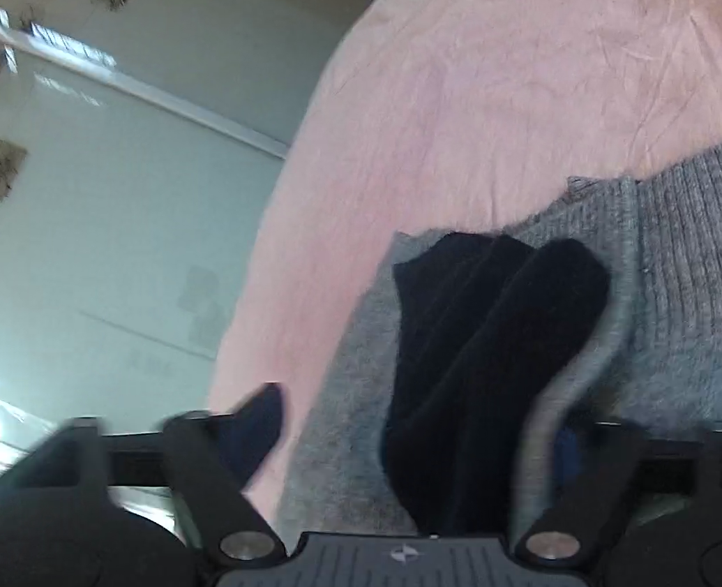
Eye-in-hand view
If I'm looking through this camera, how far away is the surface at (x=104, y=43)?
About 93.4 cm
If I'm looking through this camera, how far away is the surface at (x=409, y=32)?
About 48.0 cm
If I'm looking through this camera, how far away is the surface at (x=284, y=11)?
About 115.5 cm
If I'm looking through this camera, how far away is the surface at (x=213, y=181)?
About 98.5 cm
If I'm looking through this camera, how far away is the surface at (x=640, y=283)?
About 14.8 cm
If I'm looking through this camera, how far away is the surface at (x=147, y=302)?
About 89.5 cm
